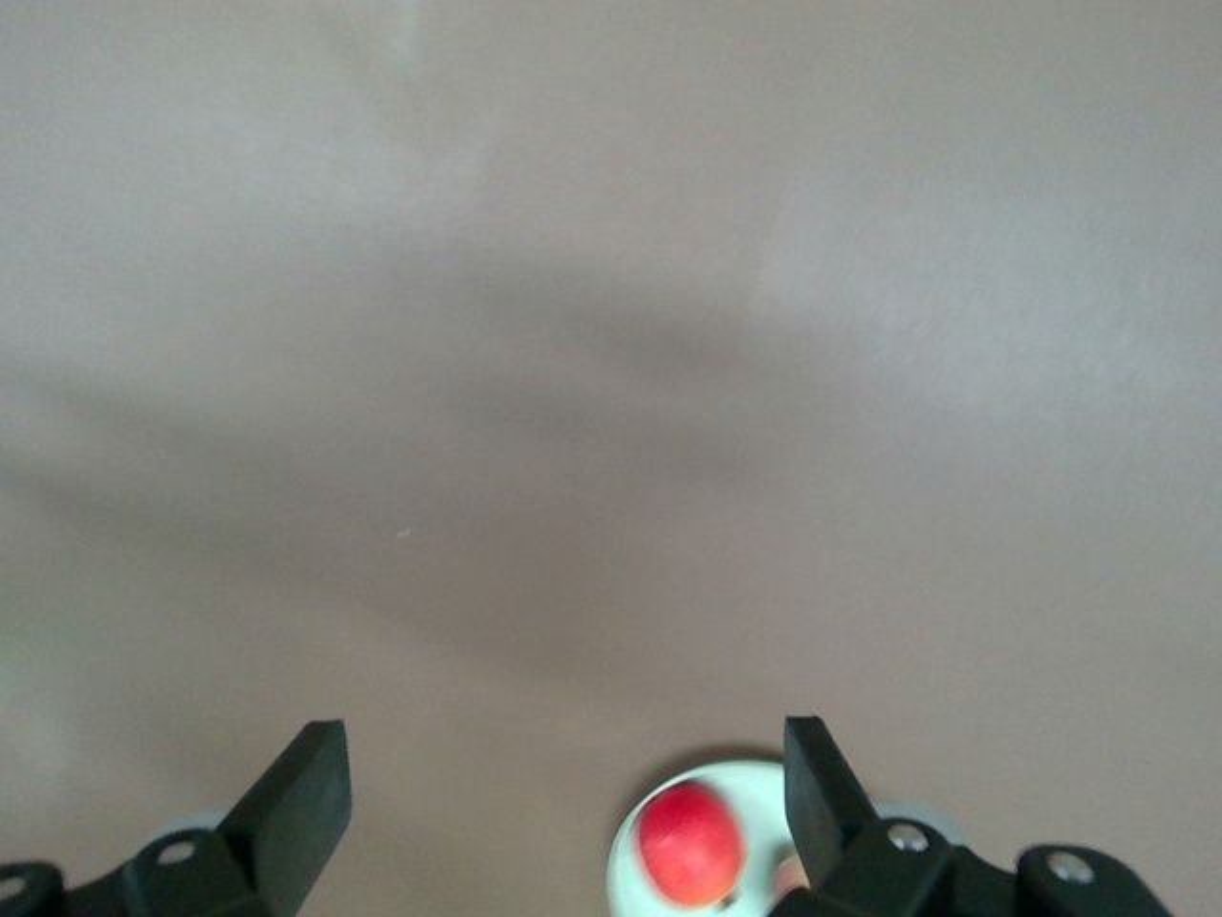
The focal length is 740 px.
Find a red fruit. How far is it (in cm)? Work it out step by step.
Location: (690, 839)
Edges: (643, 861), (739, 829)
Size in the image = √((739 − 643)² + (861 − 829)²) = 101 px
Actual size ≈ 7.0 cm
Distance = focal length × actual size ÷ size in the image = 740 × 7.0 ÷ 101 = 51.3 cm
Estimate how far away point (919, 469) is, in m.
0.473
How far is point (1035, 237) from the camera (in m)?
0.431
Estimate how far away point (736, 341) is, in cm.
48.8
